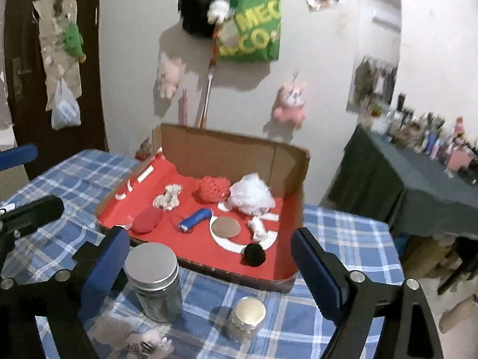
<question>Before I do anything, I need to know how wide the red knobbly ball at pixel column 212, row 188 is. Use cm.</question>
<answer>about 6.6 centimeters</answer>
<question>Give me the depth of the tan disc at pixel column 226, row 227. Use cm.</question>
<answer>about 42.2 centimeters</answer>
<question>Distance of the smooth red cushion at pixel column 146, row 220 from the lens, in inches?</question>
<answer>about 15.8 inches</answer>
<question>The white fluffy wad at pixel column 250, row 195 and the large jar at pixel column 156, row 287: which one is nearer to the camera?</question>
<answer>the large jar</answer>
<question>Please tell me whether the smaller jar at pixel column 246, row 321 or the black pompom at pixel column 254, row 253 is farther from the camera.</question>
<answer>the black pompom</answer>
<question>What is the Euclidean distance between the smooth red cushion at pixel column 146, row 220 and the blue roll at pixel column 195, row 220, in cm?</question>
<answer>about 9.3 centimeters</answer>
